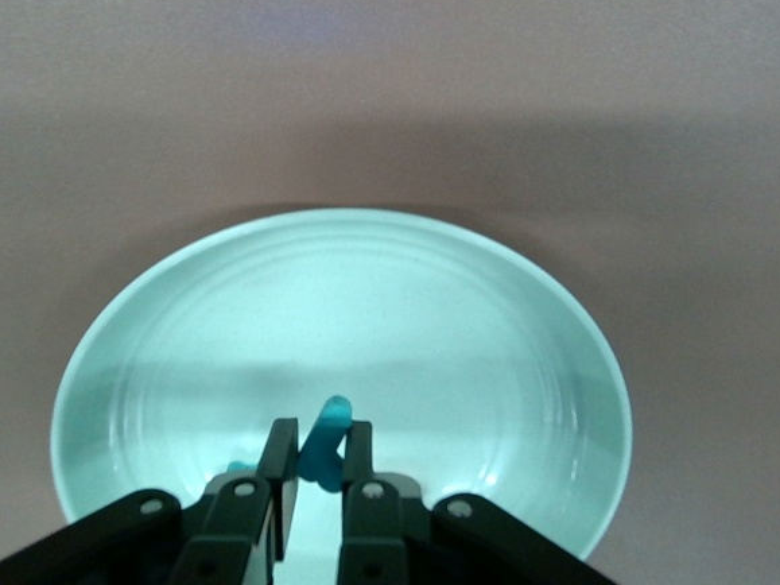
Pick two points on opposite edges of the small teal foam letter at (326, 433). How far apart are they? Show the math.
Physical size ≈ 2.4 cm
Endpoints: (318, 484), (332, 397)
Size in pixels = √((332 − 318)² + (484 − 397)²) = 88 px
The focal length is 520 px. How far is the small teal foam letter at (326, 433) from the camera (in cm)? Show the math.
Distance = focal length × physical size ÷ size in pixels = 520 × 2.4 ÷ 88 = 14.2 cm
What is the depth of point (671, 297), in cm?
18.5
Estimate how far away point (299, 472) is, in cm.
14.9
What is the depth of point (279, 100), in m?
0.158
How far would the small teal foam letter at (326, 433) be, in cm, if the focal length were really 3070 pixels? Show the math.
Distance = focal length × physical size ÷ size in pixels = 3070 × 2.4 ÷ 88 = 83.7 cm
